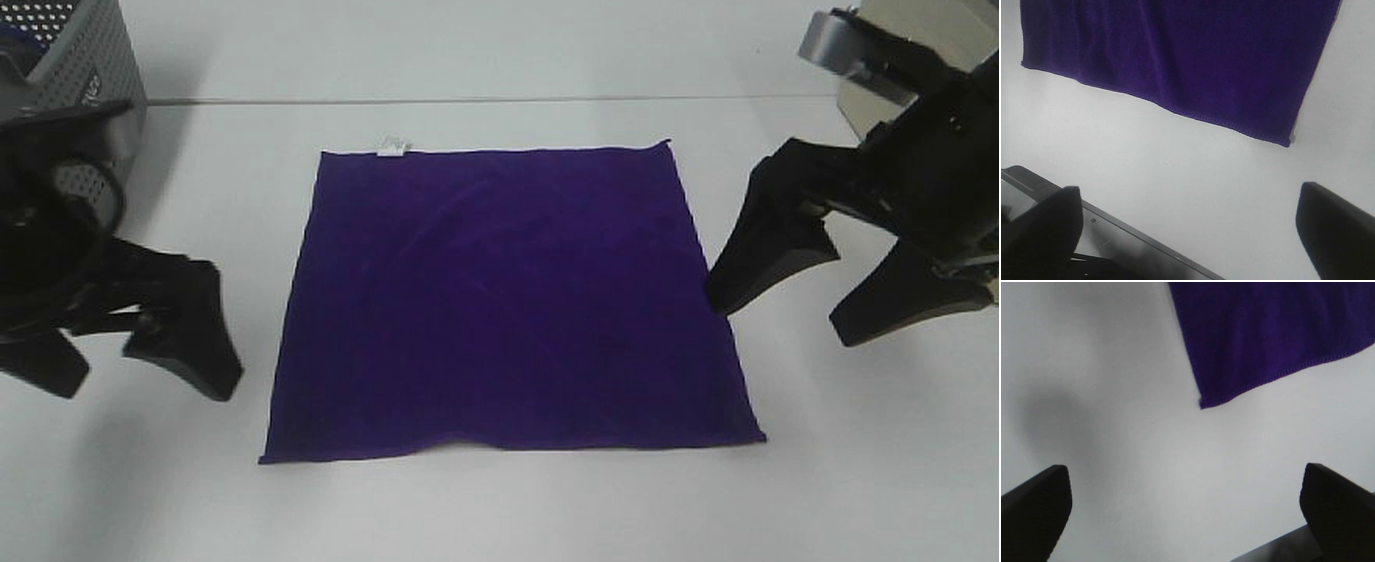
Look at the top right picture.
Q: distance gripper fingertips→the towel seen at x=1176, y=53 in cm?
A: 16.9 cm
